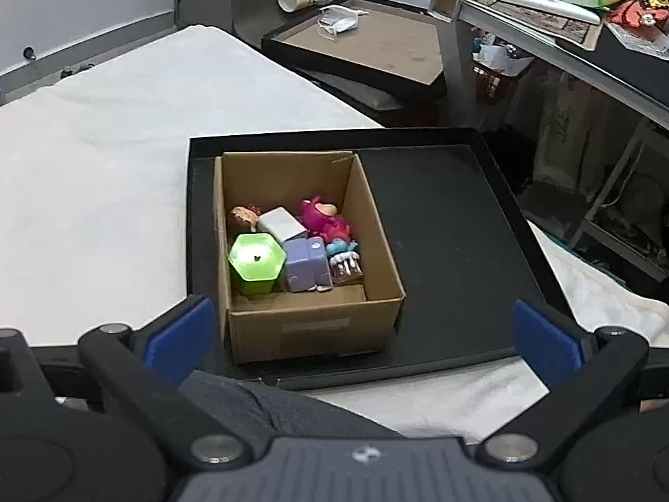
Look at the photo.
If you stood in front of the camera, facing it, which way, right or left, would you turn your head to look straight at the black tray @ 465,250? Left.
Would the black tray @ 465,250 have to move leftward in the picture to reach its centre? Yes.
